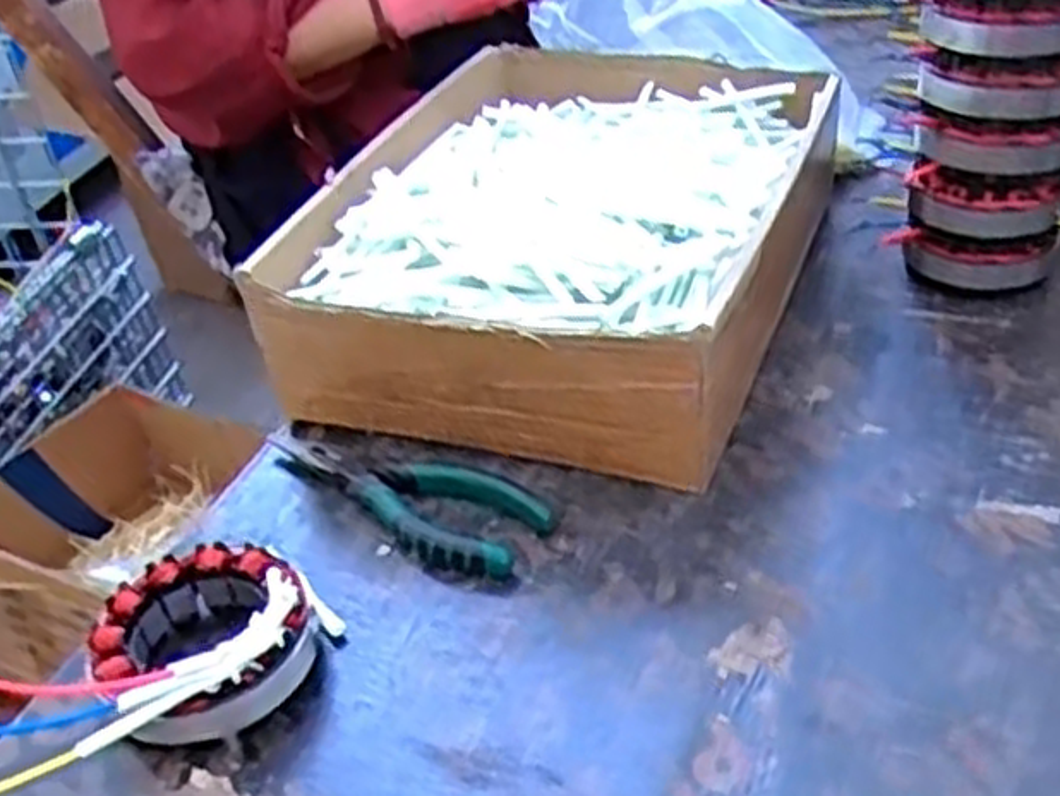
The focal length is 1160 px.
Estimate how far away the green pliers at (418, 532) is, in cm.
55.2
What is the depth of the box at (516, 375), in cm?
67.1
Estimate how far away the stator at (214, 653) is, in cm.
47.0
